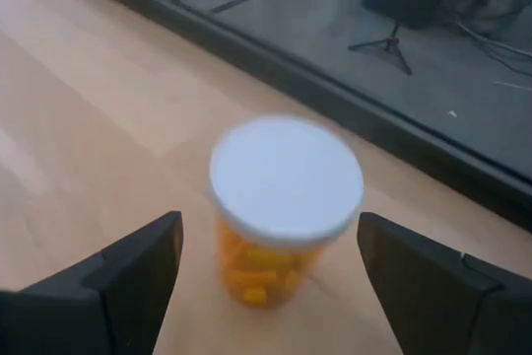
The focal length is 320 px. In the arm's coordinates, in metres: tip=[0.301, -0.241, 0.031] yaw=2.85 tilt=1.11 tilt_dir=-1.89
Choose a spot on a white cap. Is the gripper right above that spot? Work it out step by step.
White cap: at (287, 176)
Going straight down, the gripper lands at: (274, 230)
Gap right in the image ≈ 0.000 m
Gap up in the image ≈ 0.000 m
Image right, in the arm's axes = (cos(yaw), sin(yaw)) = (cos(2.85), sin(2.85)) = (-0.958, 0.287)
Image up, in the arm's axes = (-sin(yaw), cos(yaw)) = (-0.287, -0.958)
Move = gap right × image right + gap up × image up = 0.000 × (-0.958, 0.287) + 0.000 × (-0.287, -0.958) = (0.000, 0.000) m
Target = tip + move = (0.301, -0.241) + (0.000, 0.000) = (0.301, -0.241) m
Distance to move = √(0.000² + 0.000²) = 0.000 m
Lined up (within 0.02 m)? 0.000 < 0.02, so yes
